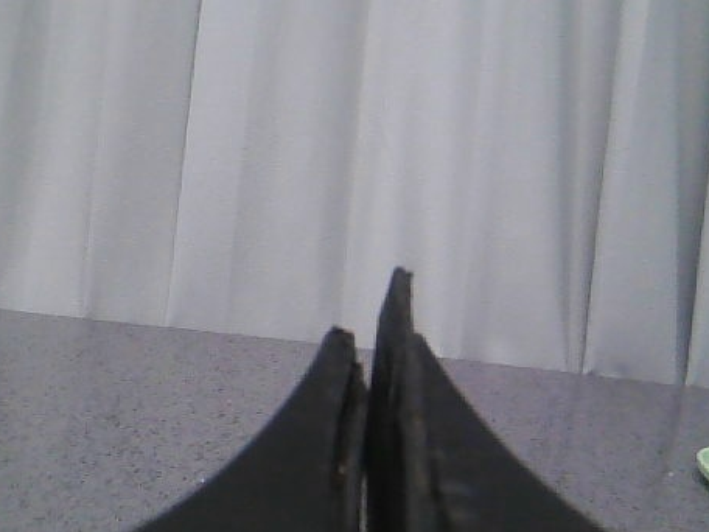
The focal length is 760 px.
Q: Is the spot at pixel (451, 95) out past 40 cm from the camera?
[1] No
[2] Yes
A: 2
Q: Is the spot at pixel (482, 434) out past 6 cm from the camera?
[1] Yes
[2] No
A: 1
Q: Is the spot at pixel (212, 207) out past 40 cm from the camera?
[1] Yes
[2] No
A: 1
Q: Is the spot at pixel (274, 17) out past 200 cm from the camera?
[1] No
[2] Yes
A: 1
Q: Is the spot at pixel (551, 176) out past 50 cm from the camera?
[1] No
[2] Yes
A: 2
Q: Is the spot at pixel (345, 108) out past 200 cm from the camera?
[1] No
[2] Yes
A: 1
